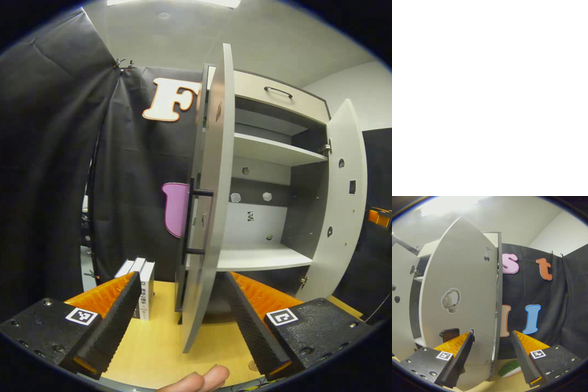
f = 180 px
the surface at (119, 246) depth (from camera) (cm) ... 77
the cabinet at (272, 158) depth (from camera) (cm) ... 69
the surface at (51, 243) depth (cm) ... 49
Distance (the surface at (144, 205), the surface at (156, 305)) (cm) ... 54
greater camera distance (the surface at (158, 173), the surface at (50, 230)) ... surface at (158, 173)
